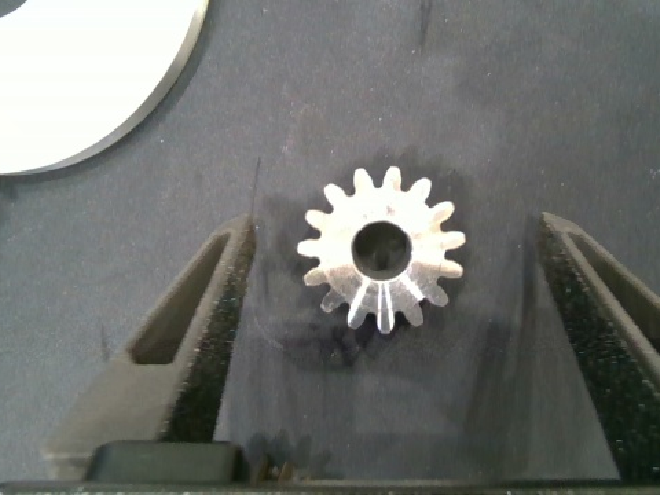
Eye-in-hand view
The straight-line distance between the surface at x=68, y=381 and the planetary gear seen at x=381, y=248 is 113 millimeters.
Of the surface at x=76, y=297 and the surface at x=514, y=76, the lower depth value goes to the surface at x=514, y=76.
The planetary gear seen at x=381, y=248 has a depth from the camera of 132 millimeters.
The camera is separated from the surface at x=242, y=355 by 144 millimeters.
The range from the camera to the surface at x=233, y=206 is 140 millimeters.
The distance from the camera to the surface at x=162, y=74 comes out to 132 millimeters.
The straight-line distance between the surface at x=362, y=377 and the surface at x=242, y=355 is 39 millimeters.
